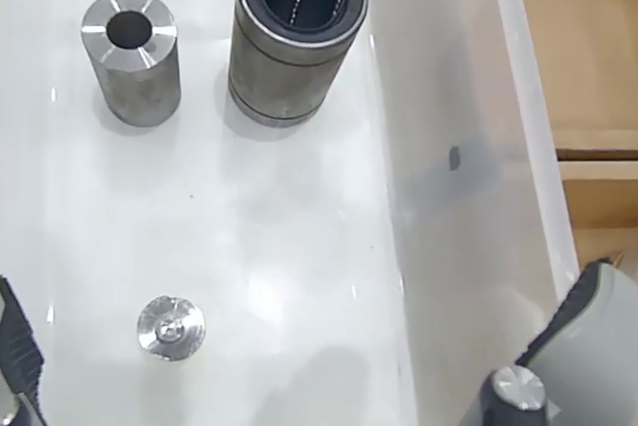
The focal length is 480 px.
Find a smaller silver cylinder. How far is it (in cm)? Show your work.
Pixel: (130, 32)
Edges: (95, 73), (176, 42)
Span in pixels = √((176 − 95)² + (73 − 42)²) = 87 px
Physical span ≈ 3.5 cm
Depth = focal length × physical span ÷ span in pixels = 480 × 3.5 ÷ 87 = 19.3 cm
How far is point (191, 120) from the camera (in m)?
0.243
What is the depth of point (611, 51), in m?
0.281
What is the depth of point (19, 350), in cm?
10.1
